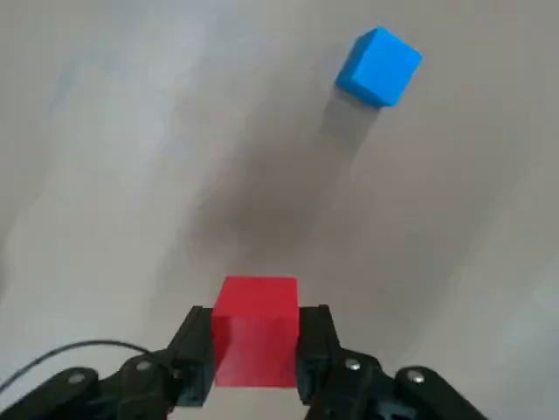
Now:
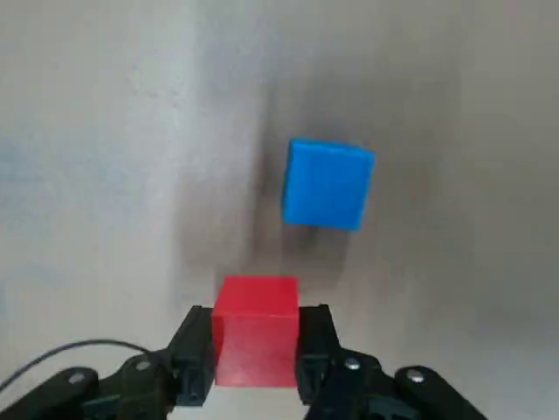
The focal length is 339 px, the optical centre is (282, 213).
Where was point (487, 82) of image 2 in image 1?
[489, 57]
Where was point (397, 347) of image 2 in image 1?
[371, 235]
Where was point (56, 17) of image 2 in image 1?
out of view
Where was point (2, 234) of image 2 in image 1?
[102, 16]
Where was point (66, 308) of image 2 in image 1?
[127, 107]
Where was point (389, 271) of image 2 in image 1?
[387, 170]
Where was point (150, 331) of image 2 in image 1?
[191, 154]
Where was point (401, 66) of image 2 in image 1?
[445, 21]
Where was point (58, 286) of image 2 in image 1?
[130, 84]
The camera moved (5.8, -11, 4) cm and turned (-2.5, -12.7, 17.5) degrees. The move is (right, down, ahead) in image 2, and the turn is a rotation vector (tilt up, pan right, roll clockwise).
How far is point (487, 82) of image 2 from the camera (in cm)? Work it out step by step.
Match in image 1: (489, 57)
Lens distortion: small
With the camera's turn undone = (489, 57) rotated by (2.5, 12.7, -17.5) degrees = (541, -69)
Shift in y = -69 − 82 = -151 px
Pixels from centre = -69 − 213 = -282 px
Depth = (focal length × move down − pixels from centre × move ahead) / shift = (339 × (-11) − (-282) × 4) / (-151) = (-3729 − (-1128)) / (-151) = -2601 / (-151) = 17.2 cm
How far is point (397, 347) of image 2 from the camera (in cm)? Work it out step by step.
Match in image 1: (371, 235)
Lens distortion: small
With the camera's turn undone = (371, 235) rotated by (2.5, 12.7, -17.5) degrees = (457, 179)
Shift in y = 179 − 347 = -168 px
Pixels from centre = 179 − 213 = -34 px
Depth = (focal length × move down − pixels from centre × move ahead) / shift = (339 × (-11) − (-34) × 4) / (-168) = (-3729 − (-136)) / (-168) = -3593 / (-168) = 21.4 cm
